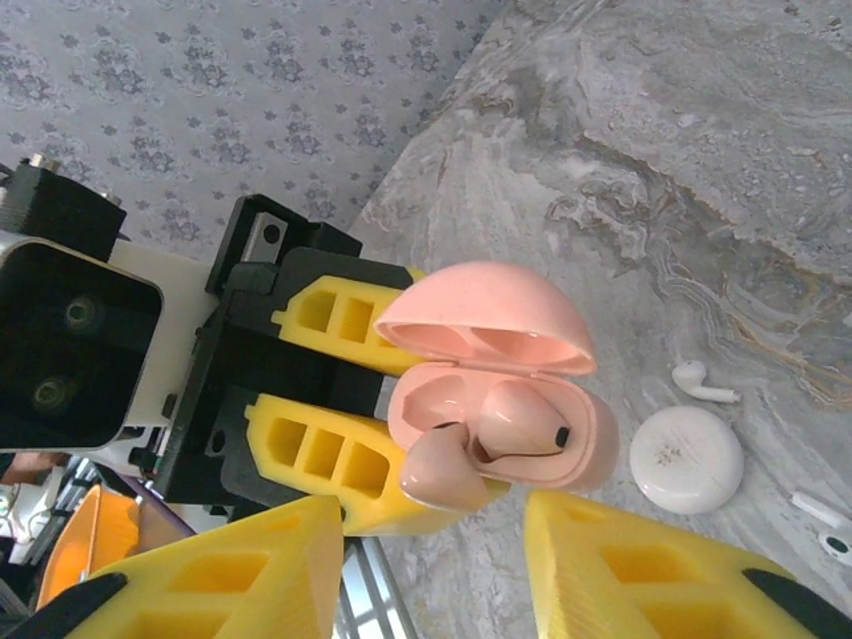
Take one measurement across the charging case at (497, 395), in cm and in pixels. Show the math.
True span ≈ 4.1 cm
Edges: (479, 262), (510, 481)
Span in pixels = sqrt((510 - 479)^2 + (481 - 262)^2) = 221 px
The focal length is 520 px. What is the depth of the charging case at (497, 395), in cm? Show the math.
Distance = focal length * true span / span in pixels = 520 * 4.1 / 221 = 9.6 cm
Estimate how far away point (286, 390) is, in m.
0.155
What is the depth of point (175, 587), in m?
0.064
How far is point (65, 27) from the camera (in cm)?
51.4
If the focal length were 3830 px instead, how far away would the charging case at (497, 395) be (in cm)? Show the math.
Distance = focal length * true span / span in pixels = 3830 * 4.1 / 221 = 71.1 cm
